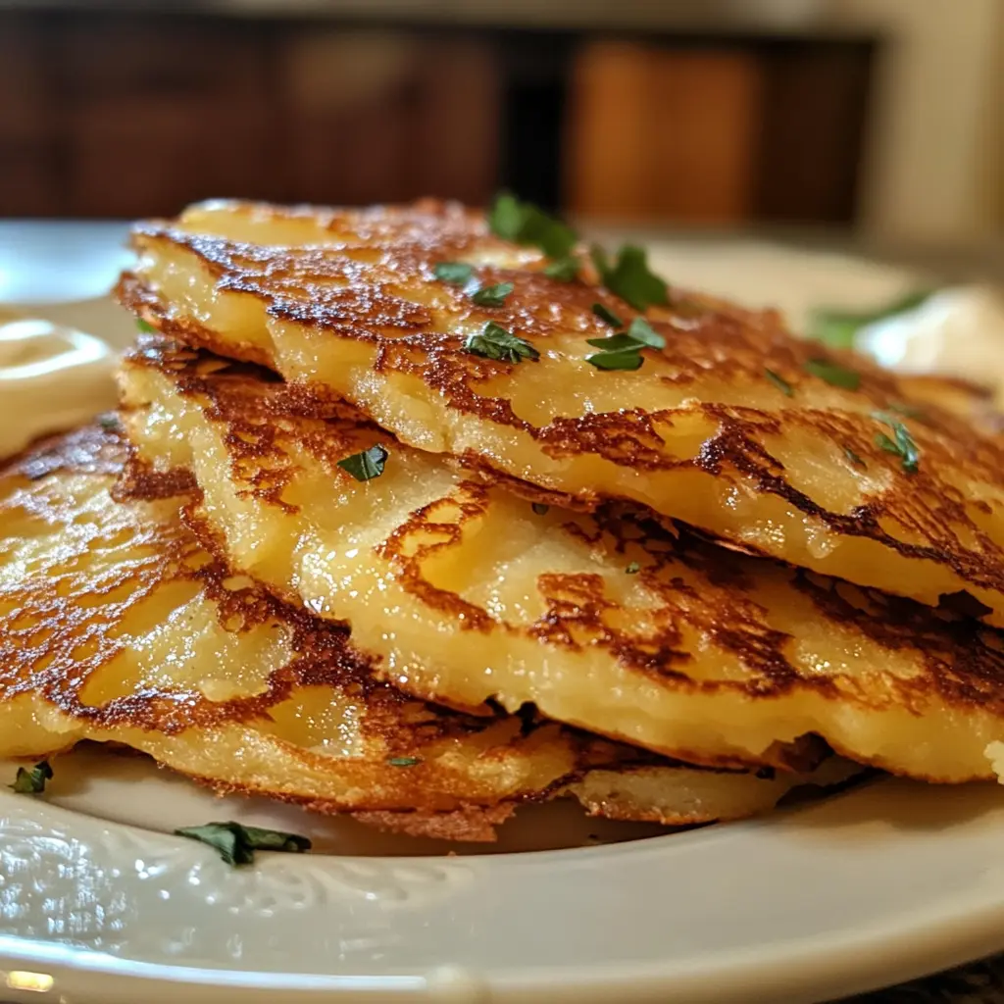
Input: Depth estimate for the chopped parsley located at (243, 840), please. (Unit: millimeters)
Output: About 180 millimeters
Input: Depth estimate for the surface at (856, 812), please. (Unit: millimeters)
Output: About 186 millimeters
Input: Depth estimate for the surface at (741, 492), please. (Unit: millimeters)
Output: About 190 millimeters
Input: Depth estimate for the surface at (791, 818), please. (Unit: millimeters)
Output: About 185 millimeters
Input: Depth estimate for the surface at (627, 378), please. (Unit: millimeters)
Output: About 206 millimeters
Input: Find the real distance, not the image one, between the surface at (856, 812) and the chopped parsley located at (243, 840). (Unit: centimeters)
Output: About 7.0 centimeters
